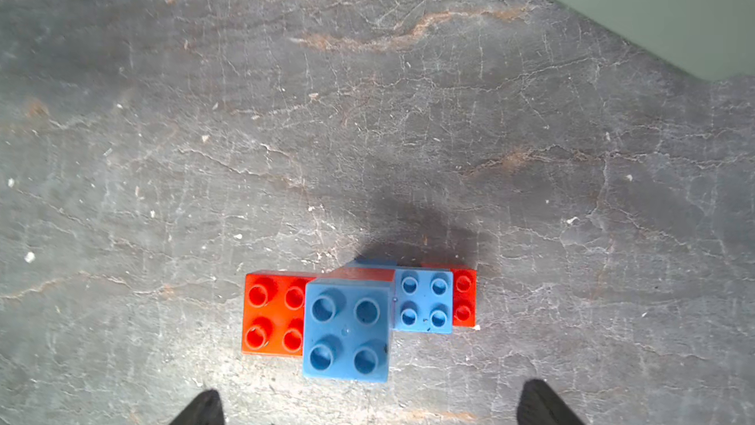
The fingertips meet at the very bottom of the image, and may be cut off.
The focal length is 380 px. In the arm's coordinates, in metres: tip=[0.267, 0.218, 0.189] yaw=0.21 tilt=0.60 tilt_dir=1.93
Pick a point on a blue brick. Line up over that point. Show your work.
Blue brick: pixel (347, 312)
Spot straight below the gripper: (381, 371)
Gap right in the image: about -0.012 m
Gap up in the image: about 0.019 m
Image right, in the arm's axes = (cos(yaw), sin(yaw)) = (cos(0.21), sin(0.21)) = (0.978, 0.208)
Image up, in the arm's axes = (-sin(yaw), cos(yaw)) = (-0.208, 0.978)
Move = gap right * image right + gap up * image up = -0.012 * (0.978, 0.208) + 0.019 * (-0.208, 0.978) = (-0.016, 0.016) m
Goal = tip + move = (0.267, 0.218) + (-0.016, 0.016) = (0.251, 0.234) m
Distance to move = sqrt((-0.016)^2 + 0.016^2) = 0.023 m
Already lined up (within 0.02 m)? 0.023 >= 0.02, so no
